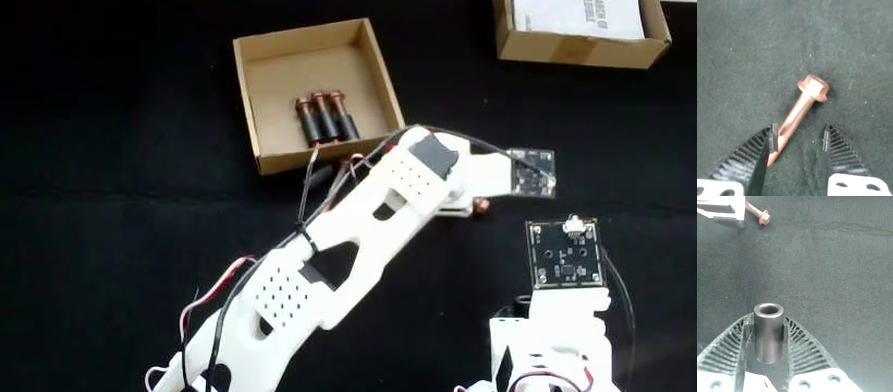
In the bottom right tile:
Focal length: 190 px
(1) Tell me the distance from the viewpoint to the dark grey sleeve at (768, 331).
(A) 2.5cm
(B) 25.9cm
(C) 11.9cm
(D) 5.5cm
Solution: C
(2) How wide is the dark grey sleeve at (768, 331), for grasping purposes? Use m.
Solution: 0.019m.
